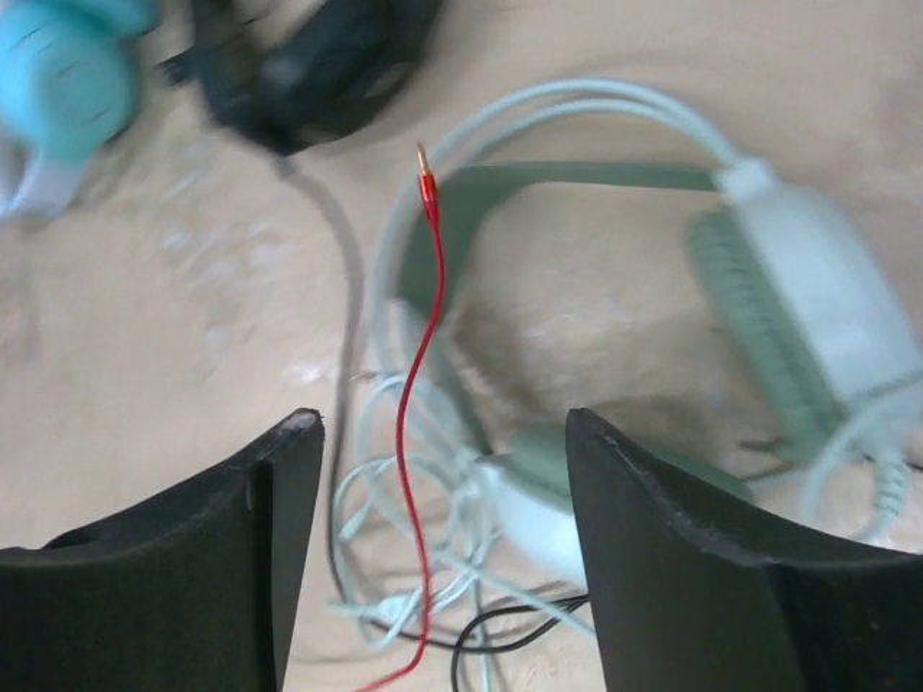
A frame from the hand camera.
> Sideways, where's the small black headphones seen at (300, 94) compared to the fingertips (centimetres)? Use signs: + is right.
-6.8
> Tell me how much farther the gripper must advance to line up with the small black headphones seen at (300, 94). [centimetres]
19.7
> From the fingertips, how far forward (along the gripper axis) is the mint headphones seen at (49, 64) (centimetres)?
27.2
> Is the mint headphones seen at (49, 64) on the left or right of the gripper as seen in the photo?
left
